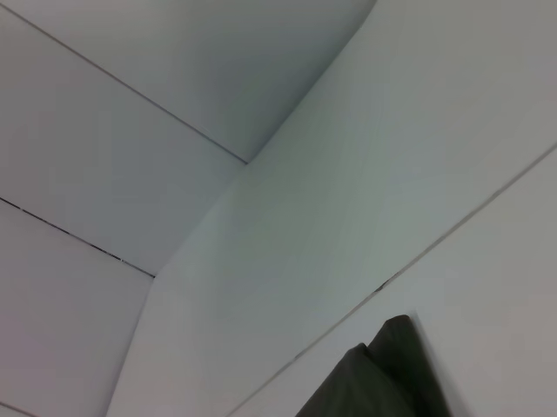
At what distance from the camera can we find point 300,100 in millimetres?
935

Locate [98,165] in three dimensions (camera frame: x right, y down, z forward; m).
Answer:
(-0.354, -0.085, 1.016)

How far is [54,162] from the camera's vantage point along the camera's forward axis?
1.01 meters

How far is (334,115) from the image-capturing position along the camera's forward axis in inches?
29.31

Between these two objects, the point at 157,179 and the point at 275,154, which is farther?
the point at 157,179

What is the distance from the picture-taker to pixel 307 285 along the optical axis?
0.54m

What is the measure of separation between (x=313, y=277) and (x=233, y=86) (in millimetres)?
496

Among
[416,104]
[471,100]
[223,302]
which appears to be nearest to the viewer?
[471,100]

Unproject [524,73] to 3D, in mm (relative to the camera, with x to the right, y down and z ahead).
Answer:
(187, -107, 415)

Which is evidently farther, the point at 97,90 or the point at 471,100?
the point at 97,90

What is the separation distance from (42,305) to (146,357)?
0.25m

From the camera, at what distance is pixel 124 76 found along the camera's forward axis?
91.1 cm

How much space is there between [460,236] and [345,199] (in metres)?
0.20

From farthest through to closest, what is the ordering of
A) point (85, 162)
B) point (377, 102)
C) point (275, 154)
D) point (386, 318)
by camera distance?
point (85, 162) → point (275, 154) → point (377, 102) → point (386, 318)

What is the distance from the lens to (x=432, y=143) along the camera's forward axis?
47.7 cm

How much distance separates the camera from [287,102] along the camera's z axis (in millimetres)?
940

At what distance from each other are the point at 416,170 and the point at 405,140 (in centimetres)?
6.0

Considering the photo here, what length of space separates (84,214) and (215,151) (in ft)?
1.02

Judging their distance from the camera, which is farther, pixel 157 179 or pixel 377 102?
pixel 157 179

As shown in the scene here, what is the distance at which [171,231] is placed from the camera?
1.12m

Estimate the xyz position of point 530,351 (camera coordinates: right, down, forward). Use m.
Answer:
(0.130, 0.075, 0.280)

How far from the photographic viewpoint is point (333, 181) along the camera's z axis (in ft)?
2.04

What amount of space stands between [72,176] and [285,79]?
0.46 metres
